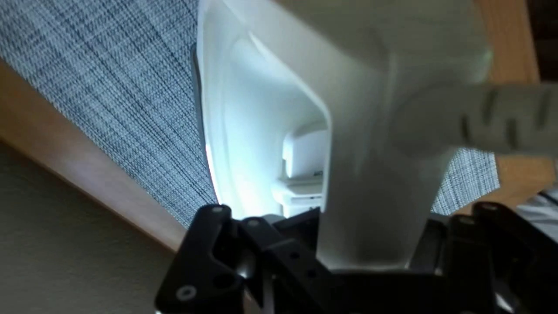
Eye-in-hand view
3D distance between the spot at pixel x=42, y=179 and the spot at pixel x=40, y=273 = 96 mm
distance camera to the spot at pixel x=42, y=179 = 276 mm
measured depth of the spot at pixel x=40, y=273 = 302 mm
viewer distance to the spot at pixel x=167, y=98 = 260 mm
